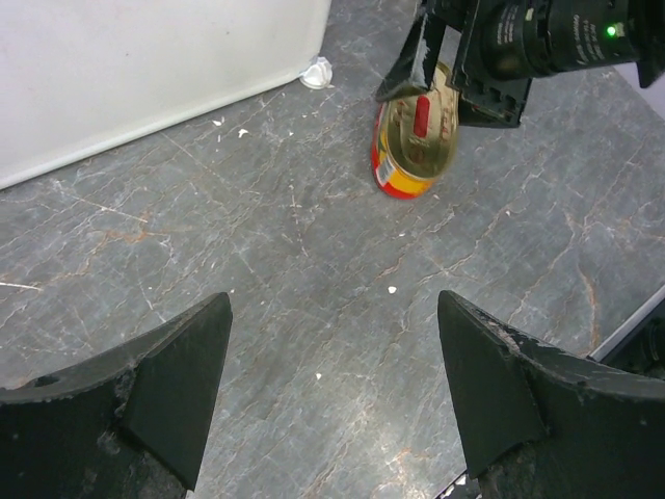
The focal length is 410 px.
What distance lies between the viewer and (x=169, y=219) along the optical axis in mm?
339

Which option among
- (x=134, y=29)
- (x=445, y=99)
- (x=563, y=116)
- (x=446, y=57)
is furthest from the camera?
(x=563, y=116)

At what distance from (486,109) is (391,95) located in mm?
82

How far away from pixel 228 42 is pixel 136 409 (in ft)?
1.030

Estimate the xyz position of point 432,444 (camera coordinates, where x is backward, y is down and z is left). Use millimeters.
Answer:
(-318, 154, -74)

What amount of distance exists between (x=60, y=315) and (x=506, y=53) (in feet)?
1.236

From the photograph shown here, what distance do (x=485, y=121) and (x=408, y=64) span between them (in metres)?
0.094

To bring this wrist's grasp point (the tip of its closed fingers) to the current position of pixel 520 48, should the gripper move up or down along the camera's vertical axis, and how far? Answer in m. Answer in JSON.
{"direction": "up", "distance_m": 0.159}

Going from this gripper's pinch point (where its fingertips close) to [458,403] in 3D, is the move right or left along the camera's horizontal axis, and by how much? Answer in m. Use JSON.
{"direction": "right", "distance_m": 0.039}

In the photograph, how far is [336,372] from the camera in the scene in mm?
322

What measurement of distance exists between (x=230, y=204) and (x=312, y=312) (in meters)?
0.119

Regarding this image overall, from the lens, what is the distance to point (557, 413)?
66 mm

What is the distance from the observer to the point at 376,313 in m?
0.348

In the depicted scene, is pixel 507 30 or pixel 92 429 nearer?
pixel 92 429

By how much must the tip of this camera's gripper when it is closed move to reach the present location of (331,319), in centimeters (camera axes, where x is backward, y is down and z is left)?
(-18.8, 4.0, 0.3)

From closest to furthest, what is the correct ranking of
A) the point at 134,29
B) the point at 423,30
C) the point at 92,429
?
the point at 92,429 → the point at 134,29 → the point at 423,30

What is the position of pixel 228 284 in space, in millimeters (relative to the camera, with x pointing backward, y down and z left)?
(-330, 29, 90)

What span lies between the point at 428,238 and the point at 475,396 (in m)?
0.288

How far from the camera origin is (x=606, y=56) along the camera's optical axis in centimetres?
24.5

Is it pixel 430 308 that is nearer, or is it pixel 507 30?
pixel 507 30

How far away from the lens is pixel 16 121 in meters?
0.273

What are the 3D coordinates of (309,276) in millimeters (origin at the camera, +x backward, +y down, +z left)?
(-347, 23, 25)

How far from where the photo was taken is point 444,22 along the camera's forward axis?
310 mm

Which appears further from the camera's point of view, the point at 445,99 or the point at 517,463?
the point at 445,99

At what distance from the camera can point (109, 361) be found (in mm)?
87

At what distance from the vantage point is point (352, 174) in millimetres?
393

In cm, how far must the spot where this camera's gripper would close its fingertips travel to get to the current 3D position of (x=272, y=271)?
20.0
